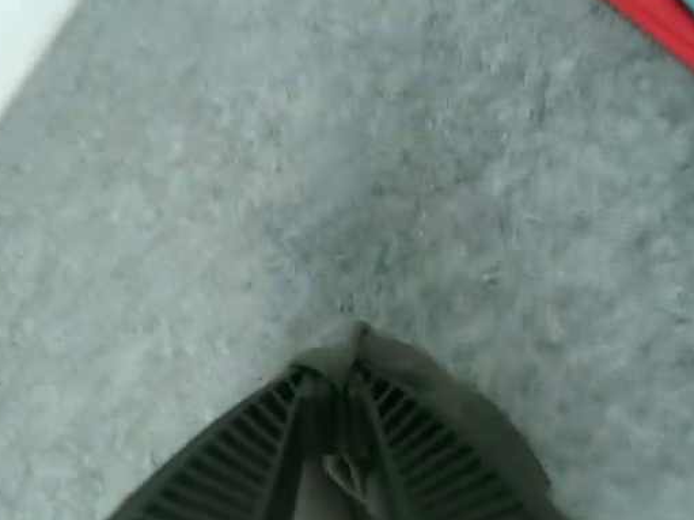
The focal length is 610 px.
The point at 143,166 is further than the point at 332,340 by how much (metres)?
0.052

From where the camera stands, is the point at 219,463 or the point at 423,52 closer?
point at 219,463

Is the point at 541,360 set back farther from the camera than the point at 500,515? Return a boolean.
true

